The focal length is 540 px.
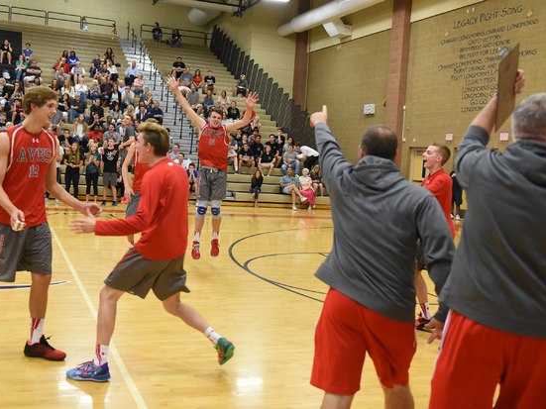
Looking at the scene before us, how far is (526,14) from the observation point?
14432mm

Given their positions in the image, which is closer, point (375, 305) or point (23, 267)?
point (375, 305)

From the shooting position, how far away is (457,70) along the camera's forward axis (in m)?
16.4

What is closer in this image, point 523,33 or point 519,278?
point 519,278

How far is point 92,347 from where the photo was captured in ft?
13.3

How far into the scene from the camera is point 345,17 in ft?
69.5

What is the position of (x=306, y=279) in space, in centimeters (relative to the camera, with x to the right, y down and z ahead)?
(44, 98, 694)

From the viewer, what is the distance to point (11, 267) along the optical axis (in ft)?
11.9

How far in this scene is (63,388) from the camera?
3.31 m

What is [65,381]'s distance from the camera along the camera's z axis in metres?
3.42

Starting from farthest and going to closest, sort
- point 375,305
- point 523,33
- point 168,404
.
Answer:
point 523,33 > point 168,404 > point 375,305

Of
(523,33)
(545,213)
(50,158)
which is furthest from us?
(523,33)

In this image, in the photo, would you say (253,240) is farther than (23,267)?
Yes

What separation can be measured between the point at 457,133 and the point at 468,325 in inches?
602

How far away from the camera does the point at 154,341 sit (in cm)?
429

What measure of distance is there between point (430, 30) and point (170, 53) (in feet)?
42.3

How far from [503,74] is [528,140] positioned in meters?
0.28

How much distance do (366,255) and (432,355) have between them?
8.38 feet

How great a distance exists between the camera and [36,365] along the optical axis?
3.65 m

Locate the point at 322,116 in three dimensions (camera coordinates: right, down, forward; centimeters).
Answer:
(26, -46, 282)

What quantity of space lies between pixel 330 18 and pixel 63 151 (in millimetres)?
11294

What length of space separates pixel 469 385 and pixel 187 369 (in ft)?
7.51

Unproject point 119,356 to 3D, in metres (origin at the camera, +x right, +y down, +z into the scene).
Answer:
(-1.13, 1.12, 3.92)
